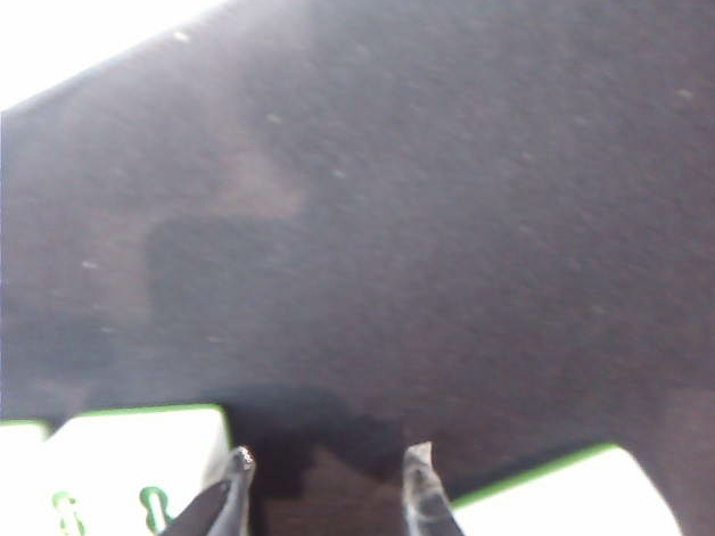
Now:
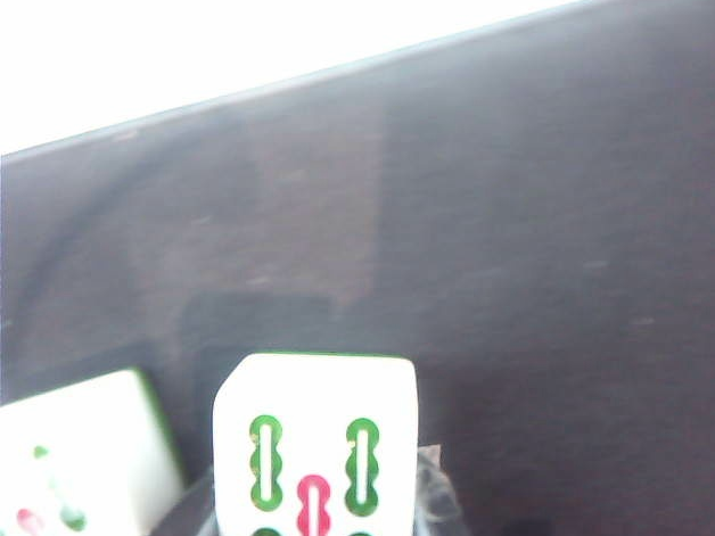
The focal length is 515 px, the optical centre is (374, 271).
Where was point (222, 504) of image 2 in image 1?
moved
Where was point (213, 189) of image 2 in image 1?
[279, 85]
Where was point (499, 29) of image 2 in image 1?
out of view
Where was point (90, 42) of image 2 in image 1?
out of view
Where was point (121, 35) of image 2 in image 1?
out of view
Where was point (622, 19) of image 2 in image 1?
out of view
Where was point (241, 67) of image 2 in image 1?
out of view
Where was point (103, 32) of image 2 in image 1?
out of view
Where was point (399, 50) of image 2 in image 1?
out of view
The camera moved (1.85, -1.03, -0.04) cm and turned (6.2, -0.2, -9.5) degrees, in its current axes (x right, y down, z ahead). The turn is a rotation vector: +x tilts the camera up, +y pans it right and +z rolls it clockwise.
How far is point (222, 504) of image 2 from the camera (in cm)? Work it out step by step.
Match in image 1: it moved, so can't triangulate
Depth by eye ≈ 8.2 cm
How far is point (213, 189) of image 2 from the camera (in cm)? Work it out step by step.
Match in image 1: (279, 85)
Lens distortion: small
Corrected for the turn = (279, 85) rotated by (-6.2, 0.2, 9.5) degrees = (310, 133)
Disparity in x = 310 - 213 = 97 px
Pixels from centre = 310 - 374 = -64 px
Depth = (focal length * move right - pixels from centre * move ahead) / disparity = (515 * 1.85 - (-64) * (-0.04)) / 97 = (952.75 - 2.56) / 97 = 950.19 / 97 = 9.8 cm
